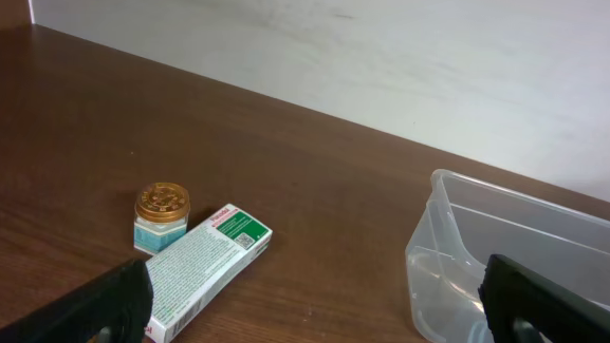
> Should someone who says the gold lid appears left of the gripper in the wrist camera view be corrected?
No
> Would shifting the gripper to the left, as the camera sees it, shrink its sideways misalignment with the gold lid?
Yes
